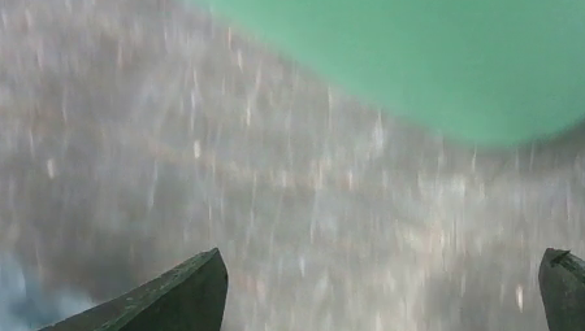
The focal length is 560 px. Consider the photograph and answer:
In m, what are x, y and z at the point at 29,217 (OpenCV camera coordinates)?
(-0.147, 0.030, 0.345)

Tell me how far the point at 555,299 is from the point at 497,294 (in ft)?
0.226

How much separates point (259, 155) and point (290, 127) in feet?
0.065

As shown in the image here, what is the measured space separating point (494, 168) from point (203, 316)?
0.125 metres

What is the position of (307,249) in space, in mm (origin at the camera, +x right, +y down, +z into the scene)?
(7, 36, 241)

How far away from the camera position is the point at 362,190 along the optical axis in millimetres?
233

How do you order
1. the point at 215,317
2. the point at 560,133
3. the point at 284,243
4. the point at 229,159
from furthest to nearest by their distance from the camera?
the point at 229,159 → the point at 284,243 → the point at 560,133 → the point at 215,317

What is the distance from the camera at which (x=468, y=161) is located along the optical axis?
0.691 feet

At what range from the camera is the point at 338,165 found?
242 millimetres

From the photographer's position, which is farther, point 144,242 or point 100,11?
point 100,11

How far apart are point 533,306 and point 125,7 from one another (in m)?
0.271

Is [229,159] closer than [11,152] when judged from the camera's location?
Yes

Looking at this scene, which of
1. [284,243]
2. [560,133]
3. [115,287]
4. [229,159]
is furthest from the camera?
[115,287]

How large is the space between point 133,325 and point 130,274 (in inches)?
7.98

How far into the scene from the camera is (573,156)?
0.189 m

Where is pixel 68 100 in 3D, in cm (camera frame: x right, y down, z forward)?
(-12.5, -3.6, 34.9)

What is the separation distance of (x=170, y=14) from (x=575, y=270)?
0.851 ft

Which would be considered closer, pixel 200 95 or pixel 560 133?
pixel 560 133

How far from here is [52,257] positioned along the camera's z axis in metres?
0.328

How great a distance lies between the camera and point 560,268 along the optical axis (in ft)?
0.400

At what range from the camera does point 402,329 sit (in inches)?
8.29

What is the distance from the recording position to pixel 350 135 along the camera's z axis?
242mm

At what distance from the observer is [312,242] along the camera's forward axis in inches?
9.48
